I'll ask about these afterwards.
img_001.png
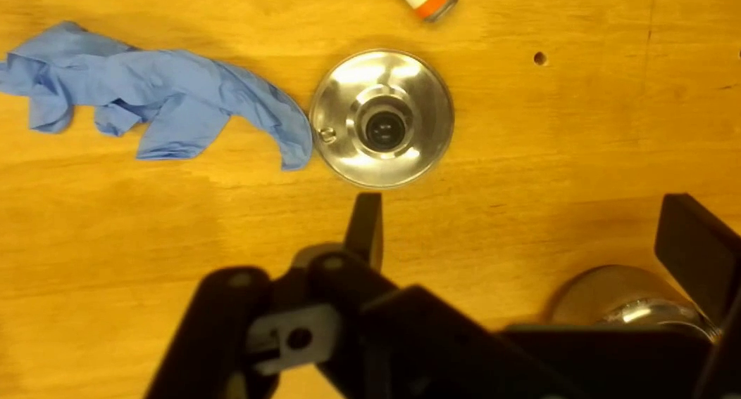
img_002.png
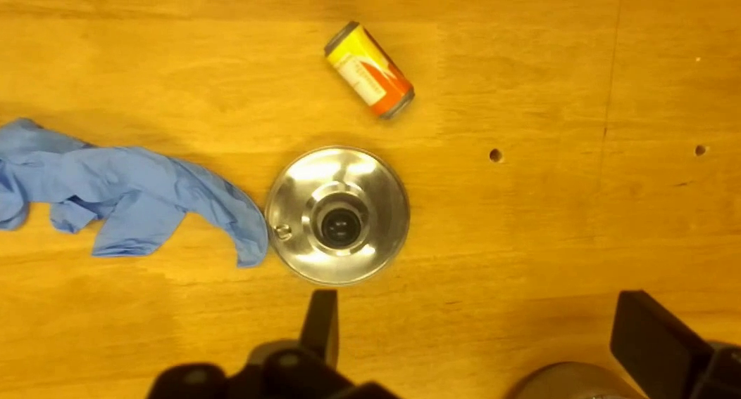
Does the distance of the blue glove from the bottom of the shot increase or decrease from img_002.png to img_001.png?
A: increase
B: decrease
A
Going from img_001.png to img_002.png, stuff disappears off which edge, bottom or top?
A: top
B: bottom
B
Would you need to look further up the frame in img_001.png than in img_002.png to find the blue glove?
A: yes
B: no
A
